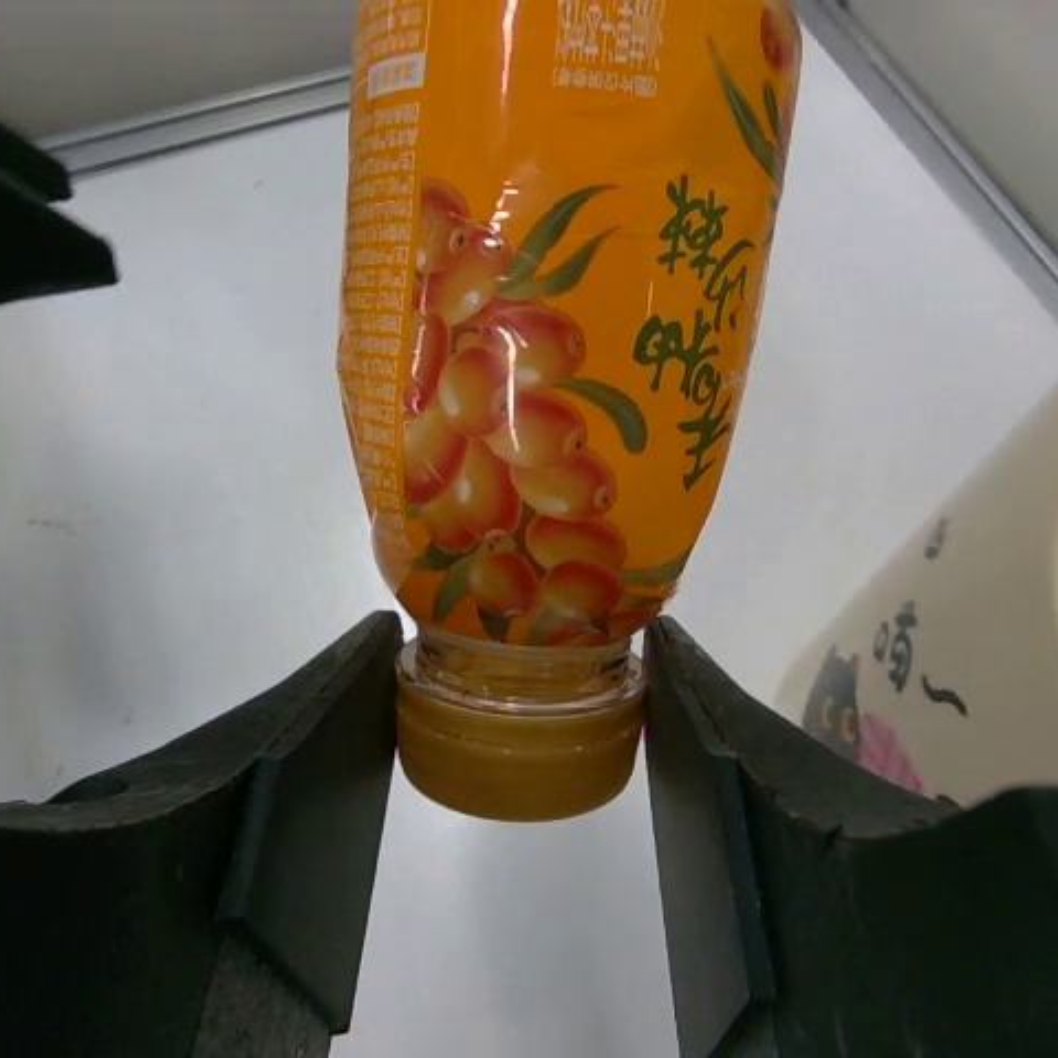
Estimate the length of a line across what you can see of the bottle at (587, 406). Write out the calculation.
Physical size: about 5.6 cm
Endpoints: (341, 394), (738, 414)
Size in pixels = sqrt((738 - 341)^2 + (414 - 394)^2) = 398 px
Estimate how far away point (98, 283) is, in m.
0.254
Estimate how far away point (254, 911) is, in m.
0.074
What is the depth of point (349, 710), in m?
0.107
